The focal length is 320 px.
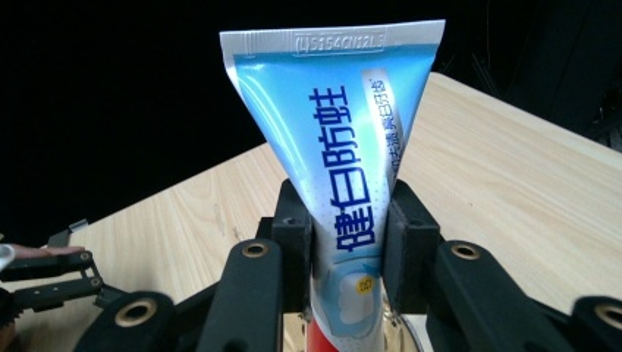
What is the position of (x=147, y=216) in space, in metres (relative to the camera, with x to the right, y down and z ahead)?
(-0.181, 0.045, 0.353)

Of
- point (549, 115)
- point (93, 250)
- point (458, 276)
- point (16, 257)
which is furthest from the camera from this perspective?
point (549, 115)

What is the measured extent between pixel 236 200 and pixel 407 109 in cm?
27.6

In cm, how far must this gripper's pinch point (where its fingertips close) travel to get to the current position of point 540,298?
19.3

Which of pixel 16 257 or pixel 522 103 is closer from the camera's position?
pixel 16 257

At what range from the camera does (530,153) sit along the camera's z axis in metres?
0.305

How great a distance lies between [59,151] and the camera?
21.57 inches

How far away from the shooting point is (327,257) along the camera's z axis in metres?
0.084

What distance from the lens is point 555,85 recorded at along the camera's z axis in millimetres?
1028

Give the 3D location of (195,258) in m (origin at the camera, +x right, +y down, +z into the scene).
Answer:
(-0.107, 0.078, 0.297)

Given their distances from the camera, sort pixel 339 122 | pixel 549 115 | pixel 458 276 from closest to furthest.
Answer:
1. pixel 458 276
2. pixel 339 122
3. pixel 549 115

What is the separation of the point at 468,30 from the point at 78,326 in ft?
4.104

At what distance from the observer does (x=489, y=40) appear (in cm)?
107.7

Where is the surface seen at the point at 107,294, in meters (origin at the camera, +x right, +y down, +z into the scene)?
(-0.157, 0.092, 0.245)

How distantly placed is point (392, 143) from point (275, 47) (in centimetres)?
4.1

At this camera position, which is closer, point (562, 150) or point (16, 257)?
point (16, 257)

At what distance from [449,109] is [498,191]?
0.135 meters

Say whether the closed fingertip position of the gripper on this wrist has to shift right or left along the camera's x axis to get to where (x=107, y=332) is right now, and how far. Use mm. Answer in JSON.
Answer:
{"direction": "left", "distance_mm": 41}

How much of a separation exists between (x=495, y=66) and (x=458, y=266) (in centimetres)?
130.2

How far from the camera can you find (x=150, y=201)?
0.370 meters

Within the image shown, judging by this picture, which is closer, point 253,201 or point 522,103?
point 253,201

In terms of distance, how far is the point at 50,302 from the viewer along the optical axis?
0.728ft

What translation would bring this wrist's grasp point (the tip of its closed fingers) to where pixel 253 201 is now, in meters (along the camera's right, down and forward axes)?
(-0.069, 0.021, 0.221)

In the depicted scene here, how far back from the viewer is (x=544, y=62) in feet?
3.346

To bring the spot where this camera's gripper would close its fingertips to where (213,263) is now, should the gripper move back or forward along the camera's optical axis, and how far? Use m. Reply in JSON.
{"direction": "forward", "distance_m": 0.177}

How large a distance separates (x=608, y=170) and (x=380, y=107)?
0.303m

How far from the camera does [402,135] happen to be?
0.089 meters
